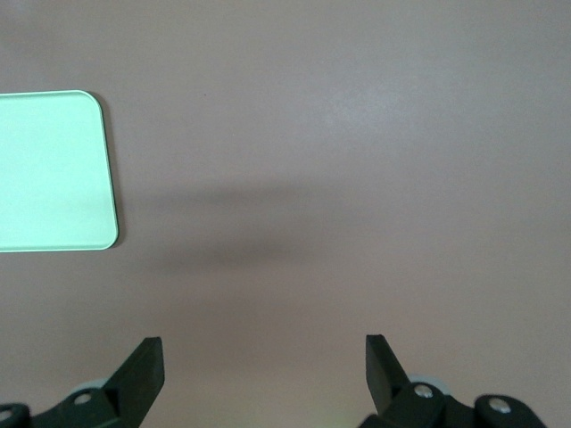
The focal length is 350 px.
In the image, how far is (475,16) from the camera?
1.617 feet

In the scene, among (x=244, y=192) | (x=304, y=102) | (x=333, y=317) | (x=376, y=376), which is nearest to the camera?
(x=376, y=376)

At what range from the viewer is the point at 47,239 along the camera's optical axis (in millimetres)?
612

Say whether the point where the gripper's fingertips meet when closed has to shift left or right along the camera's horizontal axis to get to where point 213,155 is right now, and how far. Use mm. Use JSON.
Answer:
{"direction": "left", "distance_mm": 110}

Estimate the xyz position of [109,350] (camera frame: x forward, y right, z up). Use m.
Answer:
(0.656, -0.342, -0.260)

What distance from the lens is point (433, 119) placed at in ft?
1.729

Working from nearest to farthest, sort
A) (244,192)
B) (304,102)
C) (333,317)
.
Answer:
1. (304,102)
2. (244,192)
3. (333,317)

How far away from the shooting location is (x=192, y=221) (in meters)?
0.589

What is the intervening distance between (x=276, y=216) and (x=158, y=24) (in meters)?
0.348

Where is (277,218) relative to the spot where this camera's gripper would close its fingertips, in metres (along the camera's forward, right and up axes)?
(0.414, -0.007, 0.054)

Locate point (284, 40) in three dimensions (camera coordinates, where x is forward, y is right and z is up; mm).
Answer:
(517, -5, 264)

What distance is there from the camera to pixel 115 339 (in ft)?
2.131

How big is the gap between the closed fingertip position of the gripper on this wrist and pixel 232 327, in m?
0.494

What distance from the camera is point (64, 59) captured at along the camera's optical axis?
1.786ft

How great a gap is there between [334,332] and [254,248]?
0.681 feet

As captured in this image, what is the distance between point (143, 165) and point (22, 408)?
1.708 feet

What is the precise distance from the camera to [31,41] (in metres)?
0.542

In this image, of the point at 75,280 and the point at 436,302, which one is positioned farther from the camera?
the point at 75,280

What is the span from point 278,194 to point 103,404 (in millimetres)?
478

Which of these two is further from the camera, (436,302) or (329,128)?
(436,302)

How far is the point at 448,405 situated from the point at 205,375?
640 millimetres

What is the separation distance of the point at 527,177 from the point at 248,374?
0.585 meters

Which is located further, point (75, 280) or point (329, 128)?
point (75, 280)

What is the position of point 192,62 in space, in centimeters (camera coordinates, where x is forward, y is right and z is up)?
(53.3, -14.8, 23.7)

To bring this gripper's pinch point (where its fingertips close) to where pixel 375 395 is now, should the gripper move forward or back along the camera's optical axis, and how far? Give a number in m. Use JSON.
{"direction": "back", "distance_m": 0.030}

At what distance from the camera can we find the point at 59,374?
67.5cm

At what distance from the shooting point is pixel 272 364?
638 millimetres
